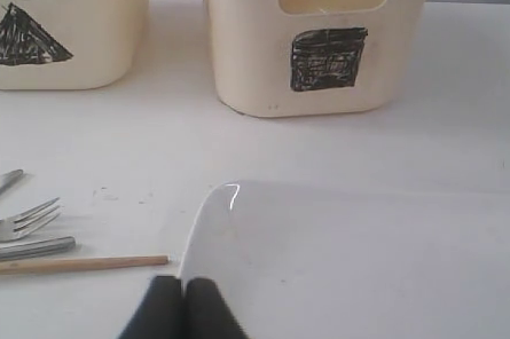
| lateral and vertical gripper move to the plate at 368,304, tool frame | right: 109 millimeters, down: 115 millimeters |
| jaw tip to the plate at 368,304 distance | 236 millimeters |
